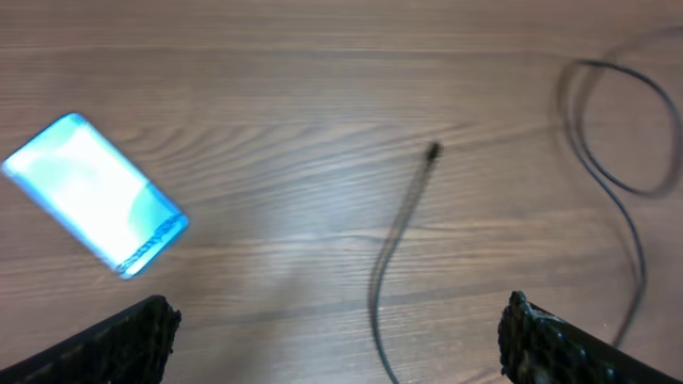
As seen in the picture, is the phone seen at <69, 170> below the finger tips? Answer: no
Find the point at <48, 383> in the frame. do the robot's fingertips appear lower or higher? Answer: higher
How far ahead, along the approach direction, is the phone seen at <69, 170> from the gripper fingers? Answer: 22.6 cm
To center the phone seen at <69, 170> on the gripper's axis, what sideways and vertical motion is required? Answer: 25.5 cm to the left / 5.0 cm down
